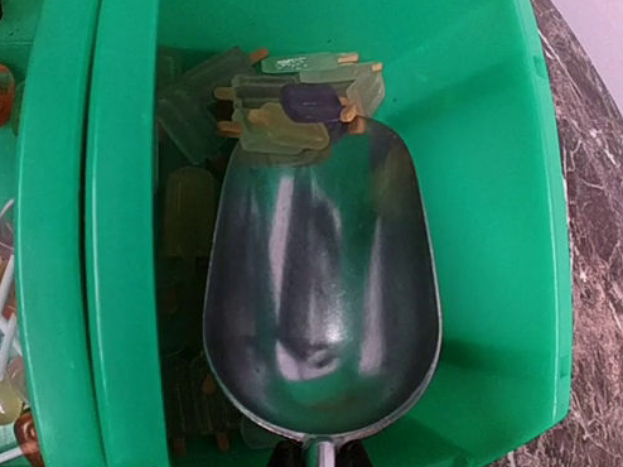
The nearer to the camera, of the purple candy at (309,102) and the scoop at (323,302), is the scoop.
